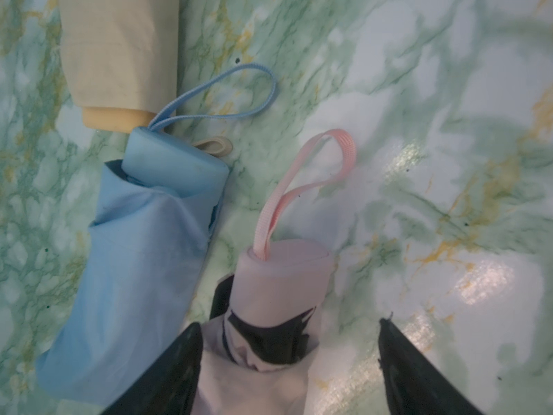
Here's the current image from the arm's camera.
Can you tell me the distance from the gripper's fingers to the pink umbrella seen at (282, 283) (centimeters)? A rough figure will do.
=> I estimate 2 centimeters.
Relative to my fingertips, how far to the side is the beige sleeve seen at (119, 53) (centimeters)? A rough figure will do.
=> Probably 9 centimeters left.
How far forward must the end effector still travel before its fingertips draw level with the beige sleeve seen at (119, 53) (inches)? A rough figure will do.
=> It's 3 inches.
